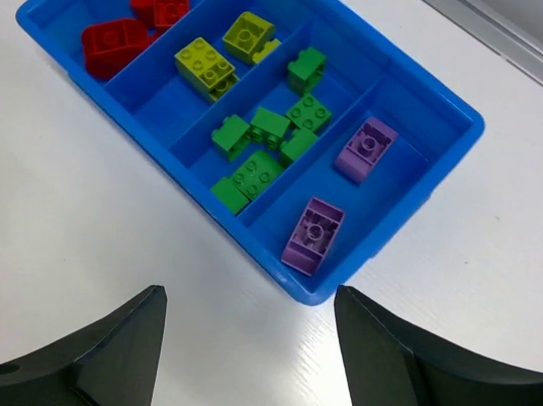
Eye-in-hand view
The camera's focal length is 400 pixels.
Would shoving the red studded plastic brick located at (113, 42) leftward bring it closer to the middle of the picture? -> no
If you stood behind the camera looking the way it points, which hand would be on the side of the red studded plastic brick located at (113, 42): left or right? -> left
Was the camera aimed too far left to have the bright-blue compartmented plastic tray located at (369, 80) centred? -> yes
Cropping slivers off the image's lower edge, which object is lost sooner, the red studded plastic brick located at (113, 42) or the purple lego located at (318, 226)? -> the purple lego
